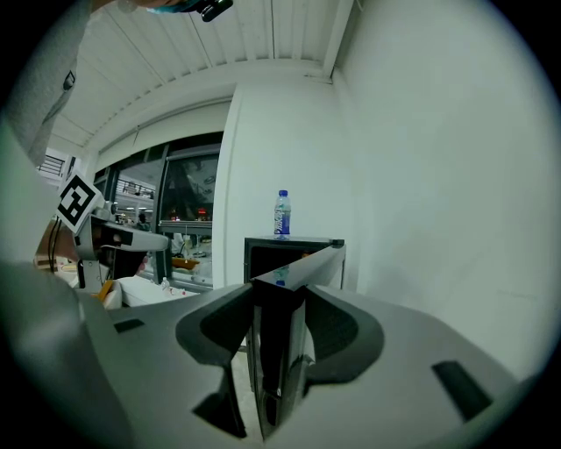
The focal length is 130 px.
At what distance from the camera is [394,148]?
1.689ft

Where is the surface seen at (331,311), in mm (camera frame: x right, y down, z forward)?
(30, 53, 67)

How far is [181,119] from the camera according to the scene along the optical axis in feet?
3.921

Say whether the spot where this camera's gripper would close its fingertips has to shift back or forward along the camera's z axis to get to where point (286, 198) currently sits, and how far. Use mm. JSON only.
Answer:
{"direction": "forward", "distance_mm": 453}

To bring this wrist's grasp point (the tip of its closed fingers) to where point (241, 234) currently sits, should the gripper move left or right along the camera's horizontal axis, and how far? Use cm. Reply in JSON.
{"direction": "left", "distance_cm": 27.3}

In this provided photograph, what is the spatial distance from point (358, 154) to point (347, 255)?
2.394 ft

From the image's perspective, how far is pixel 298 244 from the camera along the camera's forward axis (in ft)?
1.584

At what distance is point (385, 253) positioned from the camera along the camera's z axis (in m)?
0.609

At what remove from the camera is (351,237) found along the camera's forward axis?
86.5cm

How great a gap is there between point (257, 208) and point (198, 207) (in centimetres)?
77.2

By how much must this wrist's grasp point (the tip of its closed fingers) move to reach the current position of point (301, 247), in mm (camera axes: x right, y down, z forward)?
(78, 42, 372)

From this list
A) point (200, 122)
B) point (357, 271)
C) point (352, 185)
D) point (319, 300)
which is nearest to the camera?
point (319, 300)

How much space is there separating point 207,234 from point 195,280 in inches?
28.62

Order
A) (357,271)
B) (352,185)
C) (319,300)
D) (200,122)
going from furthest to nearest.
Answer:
1. (200,122)
2. (352,185)
3. (357,271)
4. (319,300)

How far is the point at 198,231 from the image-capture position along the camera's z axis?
114.5 centimetres

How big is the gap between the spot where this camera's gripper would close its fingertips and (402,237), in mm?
704

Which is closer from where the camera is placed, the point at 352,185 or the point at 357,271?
the point at 357,271

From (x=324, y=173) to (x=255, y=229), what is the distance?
0.637 m

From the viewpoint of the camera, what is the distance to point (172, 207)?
1.247 meters

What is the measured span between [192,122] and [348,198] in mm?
1883

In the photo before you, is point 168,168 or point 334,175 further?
point 168,168

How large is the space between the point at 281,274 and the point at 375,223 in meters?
0.821

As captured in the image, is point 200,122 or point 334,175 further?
point 200,122

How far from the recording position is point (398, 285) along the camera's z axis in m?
0.485

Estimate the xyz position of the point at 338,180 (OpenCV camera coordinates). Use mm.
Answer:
(415, -304, 897)

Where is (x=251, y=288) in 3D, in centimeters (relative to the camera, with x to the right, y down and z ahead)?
(-2.3, 5.1, 9.4)

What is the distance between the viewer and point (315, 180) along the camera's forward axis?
90.3 cm
